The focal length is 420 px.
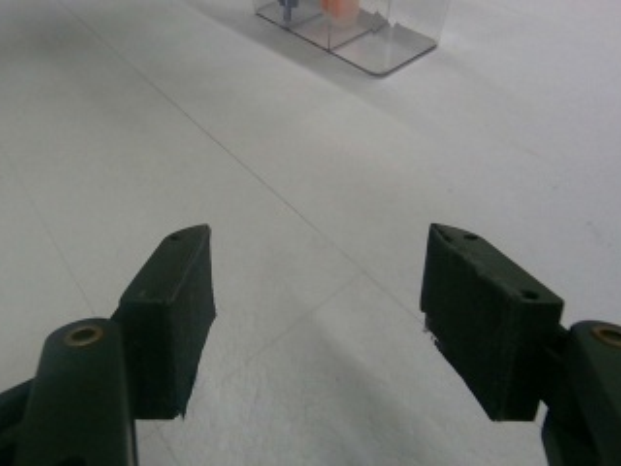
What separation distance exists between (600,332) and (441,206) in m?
0.125

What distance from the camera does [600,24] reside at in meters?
0.287

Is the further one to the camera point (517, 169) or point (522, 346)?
point (517, 169)

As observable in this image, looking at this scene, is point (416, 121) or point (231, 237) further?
point (416, 121)

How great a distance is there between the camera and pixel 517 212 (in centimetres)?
18.8

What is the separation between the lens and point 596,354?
0.064m

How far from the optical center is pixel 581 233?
180 millimetres

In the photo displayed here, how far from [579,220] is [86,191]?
0.223 metres

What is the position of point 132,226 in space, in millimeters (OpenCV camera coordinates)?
(-80, -3, 185)

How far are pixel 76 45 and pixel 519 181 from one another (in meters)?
0.297

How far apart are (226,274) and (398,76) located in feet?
0.534

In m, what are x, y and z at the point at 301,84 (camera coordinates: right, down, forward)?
(-0.006, -0.088, 0.251)

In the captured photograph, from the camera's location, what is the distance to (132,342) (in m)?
0.069

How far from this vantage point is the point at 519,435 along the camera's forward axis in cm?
13.3

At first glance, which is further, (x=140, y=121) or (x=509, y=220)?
(x=140, y=121)

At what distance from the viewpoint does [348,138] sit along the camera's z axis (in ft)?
0.721

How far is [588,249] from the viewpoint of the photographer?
0.176 metres
